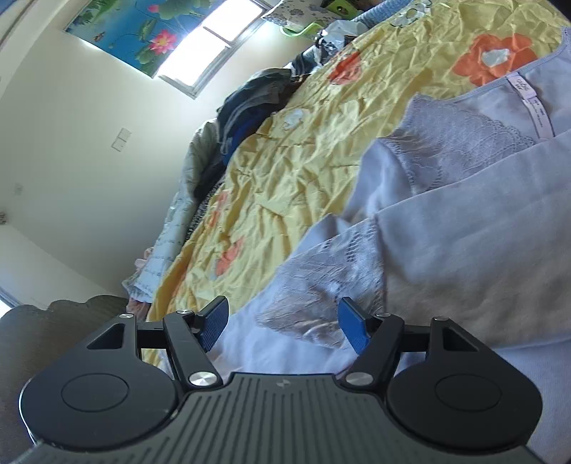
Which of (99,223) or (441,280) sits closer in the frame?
(441,280)

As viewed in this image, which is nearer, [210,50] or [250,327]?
[250,327]

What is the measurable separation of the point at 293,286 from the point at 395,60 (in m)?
0.32

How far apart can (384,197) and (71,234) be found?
237.9 centimetres

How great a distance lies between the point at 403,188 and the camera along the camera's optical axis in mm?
165

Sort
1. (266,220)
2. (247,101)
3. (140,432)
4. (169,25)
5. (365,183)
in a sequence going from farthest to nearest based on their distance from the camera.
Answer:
(169,25)
(247,101)
(266,220)
(365,183)
(140,432)

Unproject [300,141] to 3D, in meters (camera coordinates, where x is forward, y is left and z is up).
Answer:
(0.386, -0.028, 0.147)

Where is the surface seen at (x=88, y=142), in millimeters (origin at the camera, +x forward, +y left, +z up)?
(1568, 1508, 747)

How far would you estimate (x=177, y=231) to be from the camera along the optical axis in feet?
3.05

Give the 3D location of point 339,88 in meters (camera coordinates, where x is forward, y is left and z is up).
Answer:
(0.372, -0.092, 0.241)

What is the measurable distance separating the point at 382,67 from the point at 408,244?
0.971 feet

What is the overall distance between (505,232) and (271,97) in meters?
0.63

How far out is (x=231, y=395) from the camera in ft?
0.16

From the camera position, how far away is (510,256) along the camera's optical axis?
3.50 inches

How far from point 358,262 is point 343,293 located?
2.2 cm

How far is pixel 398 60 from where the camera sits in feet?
0.89

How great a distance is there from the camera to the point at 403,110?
0.20 m

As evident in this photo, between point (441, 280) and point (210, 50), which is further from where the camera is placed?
point (210, 50)

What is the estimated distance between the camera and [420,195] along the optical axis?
5.80 inches

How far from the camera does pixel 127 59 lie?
57.31 inches

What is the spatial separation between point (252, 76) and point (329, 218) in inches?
25.14

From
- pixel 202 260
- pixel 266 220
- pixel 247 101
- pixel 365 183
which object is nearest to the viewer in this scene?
pixel 365 183

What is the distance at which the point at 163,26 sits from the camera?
1.46 m
